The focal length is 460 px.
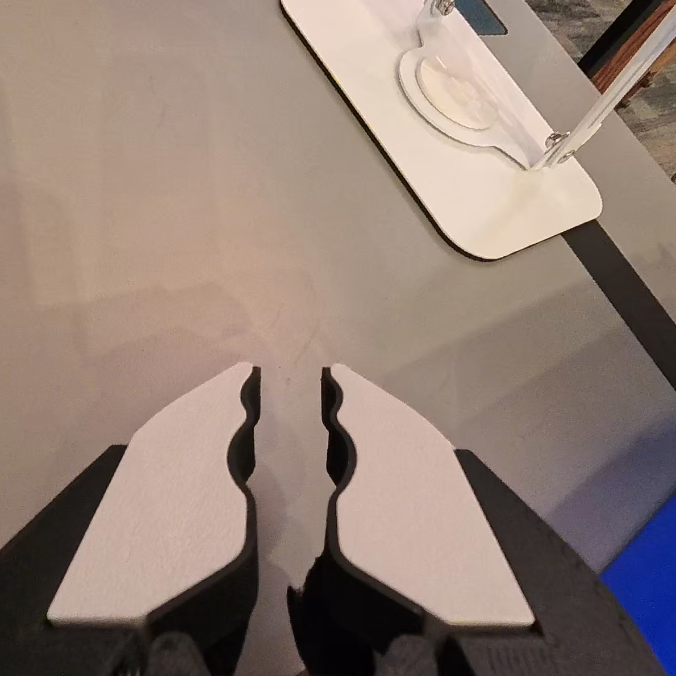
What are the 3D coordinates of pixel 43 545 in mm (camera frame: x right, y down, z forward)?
(-47, 33, 64)

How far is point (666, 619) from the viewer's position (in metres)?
0.148

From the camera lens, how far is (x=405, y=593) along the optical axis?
0.063 metres

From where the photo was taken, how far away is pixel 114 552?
64 millimetres

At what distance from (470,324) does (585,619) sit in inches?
7.71

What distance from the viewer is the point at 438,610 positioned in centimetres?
6.2

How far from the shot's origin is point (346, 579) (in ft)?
0.216

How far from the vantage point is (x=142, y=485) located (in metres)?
0.078

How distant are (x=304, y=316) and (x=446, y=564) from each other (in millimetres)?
150

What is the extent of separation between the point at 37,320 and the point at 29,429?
0.041m

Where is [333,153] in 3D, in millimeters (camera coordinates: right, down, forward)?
(-5, -99, 271)

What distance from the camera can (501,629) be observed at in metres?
0.060

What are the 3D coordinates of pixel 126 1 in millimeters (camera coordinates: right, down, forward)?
(-115, -175, 259)

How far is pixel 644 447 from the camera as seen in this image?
0.262 m

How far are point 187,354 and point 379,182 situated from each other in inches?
6.22

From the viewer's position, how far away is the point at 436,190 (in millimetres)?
287
